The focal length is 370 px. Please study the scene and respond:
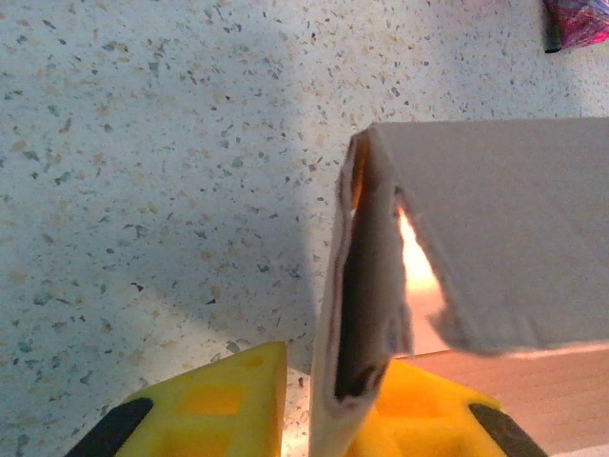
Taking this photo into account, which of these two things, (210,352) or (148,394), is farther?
(210,352)

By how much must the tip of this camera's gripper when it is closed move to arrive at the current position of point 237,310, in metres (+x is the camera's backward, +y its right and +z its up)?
(-0.024, -0.022, 0.008)

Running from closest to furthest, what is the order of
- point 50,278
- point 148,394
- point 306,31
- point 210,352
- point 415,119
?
point 148,394 < point 50,278 < point 210,352 < point 306,31 < point 415,119

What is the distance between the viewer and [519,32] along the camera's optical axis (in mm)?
224

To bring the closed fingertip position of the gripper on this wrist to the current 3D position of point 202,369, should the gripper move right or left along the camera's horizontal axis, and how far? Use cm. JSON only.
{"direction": "left", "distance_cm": 2.2}

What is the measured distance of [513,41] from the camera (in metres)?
0.220

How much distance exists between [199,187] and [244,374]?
6.0 cm

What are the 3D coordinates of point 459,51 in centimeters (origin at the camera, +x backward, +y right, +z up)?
(-18.9, 8.0, 9.1)

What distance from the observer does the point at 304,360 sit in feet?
0.424

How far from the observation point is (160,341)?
0.104m

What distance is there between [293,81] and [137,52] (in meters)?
0.052

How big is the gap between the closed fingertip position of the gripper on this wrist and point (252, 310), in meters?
0.033

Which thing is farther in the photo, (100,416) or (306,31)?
(306,31)

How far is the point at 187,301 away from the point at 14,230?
0.046m

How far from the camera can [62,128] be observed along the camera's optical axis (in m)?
0.094

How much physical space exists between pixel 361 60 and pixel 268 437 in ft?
0.458

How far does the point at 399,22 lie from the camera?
165 millimetres

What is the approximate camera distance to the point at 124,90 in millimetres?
102

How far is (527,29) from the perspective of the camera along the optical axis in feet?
0.757

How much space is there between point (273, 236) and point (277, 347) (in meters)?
0.047

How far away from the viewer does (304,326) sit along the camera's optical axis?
0.130m

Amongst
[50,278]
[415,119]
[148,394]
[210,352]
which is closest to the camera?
[148,394]

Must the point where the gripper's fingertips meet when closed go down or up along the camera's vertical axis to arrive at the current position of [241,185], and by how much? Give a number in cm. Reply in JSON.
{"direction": "up", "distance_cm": 4.8}

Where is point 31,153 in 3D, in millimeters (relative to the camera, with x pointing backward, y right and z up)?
(-90, -67, 18)

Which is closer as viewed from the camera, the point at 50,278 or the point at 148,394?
the point at 148,394

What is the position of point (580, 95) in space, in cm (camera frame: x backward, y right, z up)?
(-27.0, 20.3, 9.7)

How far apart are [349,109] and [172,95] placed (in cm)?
6.9
